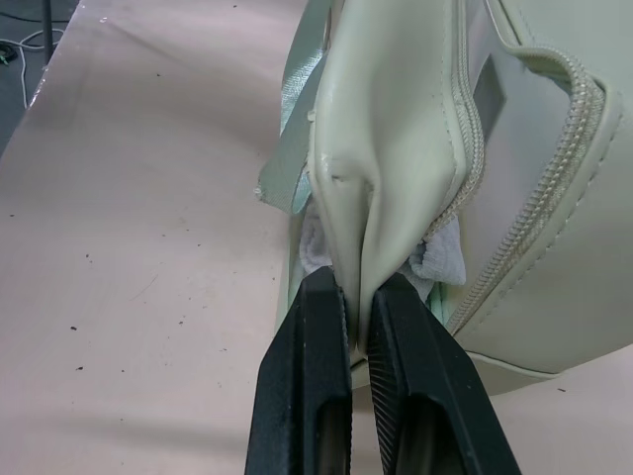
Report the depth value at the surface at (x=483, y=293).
9.7cm
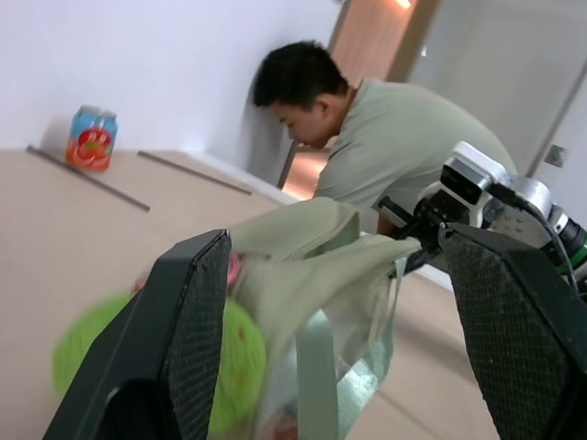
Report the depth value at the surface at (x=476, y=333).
8.5cm
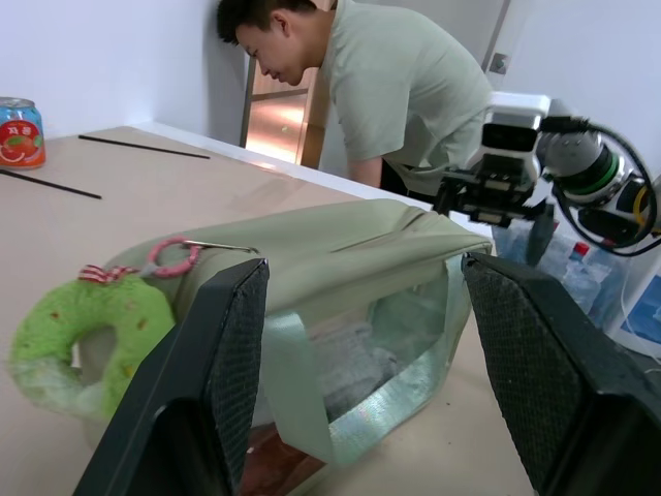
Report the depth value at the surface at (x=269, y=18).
91.7cm
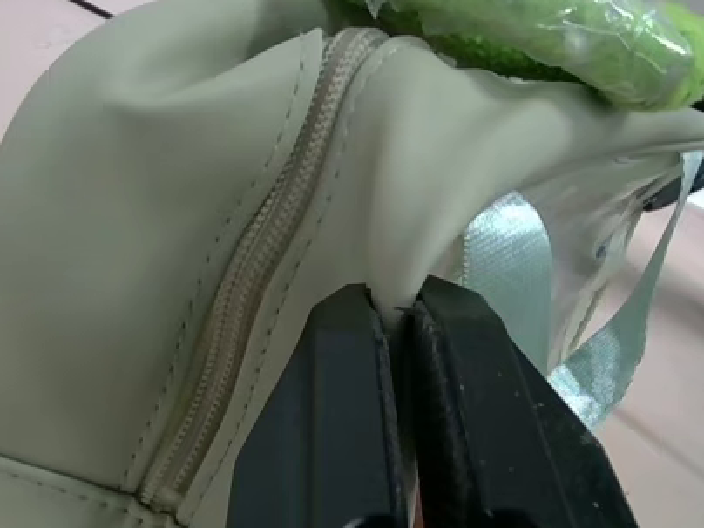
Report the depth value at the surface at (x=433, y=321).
8.1cm
